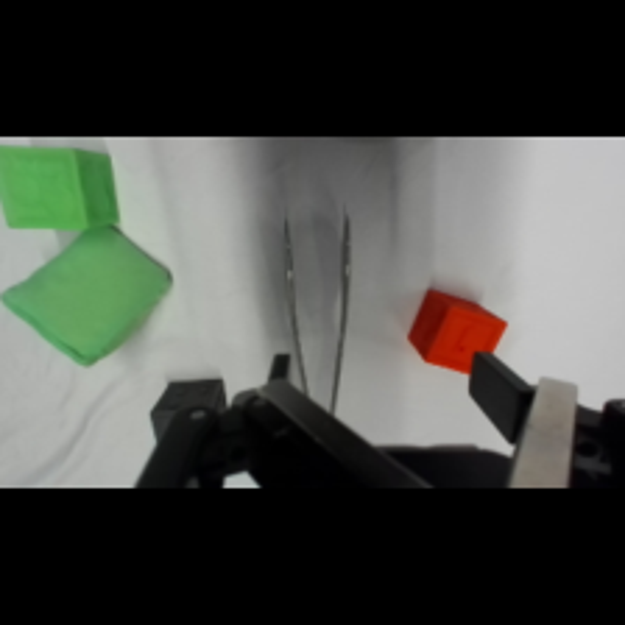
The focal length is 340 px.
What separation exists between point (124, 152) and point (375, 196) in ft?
0.69

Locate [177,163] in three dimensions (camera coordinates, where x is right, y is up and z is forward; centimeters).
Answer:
(-11.3, 12.8, 27.9)

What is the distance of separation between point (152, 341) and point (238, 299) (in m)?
0.10

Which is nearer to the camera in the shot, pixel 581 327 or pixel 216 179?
pixel 216 179

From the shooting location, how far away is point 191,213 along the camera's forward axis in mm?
293

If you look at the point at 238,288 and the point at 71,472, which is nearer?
the point at 238,288

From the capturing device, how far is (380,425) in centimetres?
37.1

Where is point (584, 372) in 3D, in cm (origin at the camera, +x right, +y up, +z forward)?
(29.0, -6.0, 36.2)

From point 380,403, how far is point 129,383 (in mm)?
260

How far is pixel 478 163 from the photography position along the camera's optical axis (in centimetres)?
29.1

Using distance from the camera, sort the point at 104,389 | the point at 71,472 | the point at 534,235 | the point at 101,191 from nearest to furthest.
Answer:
the point at 101,191 → the point at 534,235 → the point at 104,389 → the point at 71,472

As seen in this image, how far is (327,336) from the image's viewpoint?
1.098 feet

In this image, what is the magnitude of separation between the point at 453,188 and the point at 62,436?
1.510 feet

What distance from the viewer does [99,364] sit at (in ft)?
1.09

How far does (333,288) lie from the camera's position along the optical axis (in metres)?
0.32

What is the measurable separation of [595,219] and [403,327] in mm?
201

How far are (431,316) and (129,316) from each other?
10.08 inches

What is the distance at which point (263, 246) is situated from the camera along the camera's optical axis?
30.5 centimetres

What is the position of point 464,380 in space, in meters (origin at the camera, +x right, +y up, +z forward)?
(0.160, -0.068, 0.358)

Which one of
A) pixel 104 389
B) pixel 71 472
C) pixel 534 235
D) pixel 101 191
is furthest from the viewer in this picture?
pixel 71 472

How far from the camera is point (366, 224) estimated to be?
30.3cm

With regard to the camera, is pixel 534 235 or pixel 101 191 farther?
pixel 534 235

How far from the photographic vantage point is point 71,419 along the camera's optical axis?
0.35 meters
